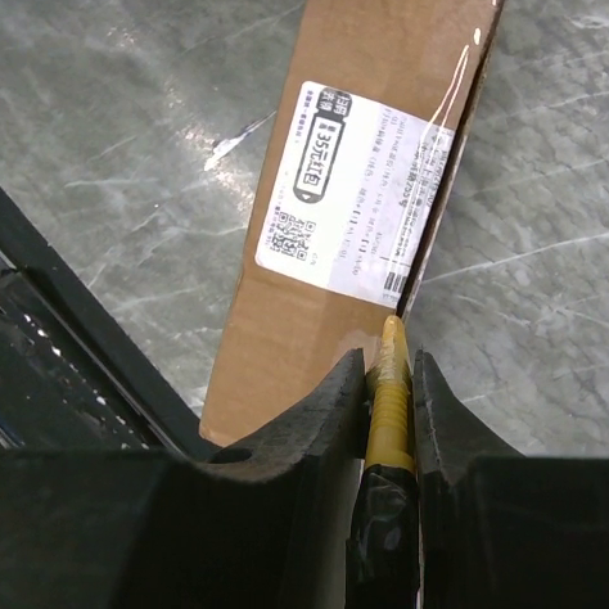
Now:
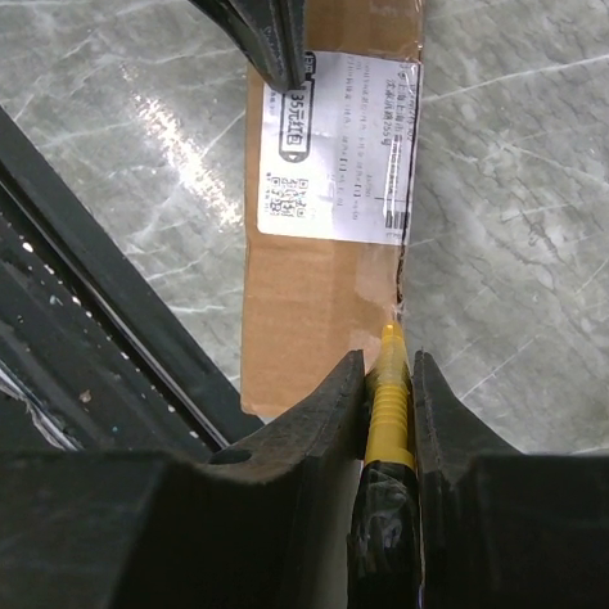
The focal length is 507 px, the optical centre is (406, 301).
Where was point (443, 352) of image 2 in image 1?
hidden
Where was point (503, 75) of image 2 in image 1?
[557, 242]
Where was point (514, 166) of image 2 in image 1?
[566, 327]
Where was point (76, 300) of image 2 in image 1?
[145, 446]
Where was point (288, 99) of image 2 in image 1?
moved
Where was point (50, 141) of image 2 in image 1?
[121, 306]
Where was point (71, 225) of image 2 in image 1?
[140, 379]
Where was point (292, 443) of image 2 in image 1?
on the gripper
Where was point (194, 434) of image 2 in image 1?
hidden
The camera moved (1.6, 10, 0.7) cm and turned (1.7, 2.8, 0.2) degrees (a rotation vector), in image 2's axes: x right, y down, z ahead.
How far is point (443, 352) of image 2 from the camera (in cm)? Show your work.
Match in image 1: hidden, so can't triangulate
Depth by eye ≈ 30.4 cm
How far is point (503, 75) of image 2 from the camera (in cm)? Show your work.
Match in image 1: (557, 242)
Lens distortion: small
Without the rotation = (557, 242) rotated by (-1.7, -2.8, -0.2) degrees = (530, 257)
Disparity in y = 257 - 75 = 182 px
Pixels from centre = 257 - 301 = -44 px
Depth = (focal length · move down - pixels from centre · move ahead) / disparity = (507 · 10 - (-44) · 0.7) / 182 = (5070 - (-30.8)) / 182 = 5100.8 / 182 = 28.0 cm
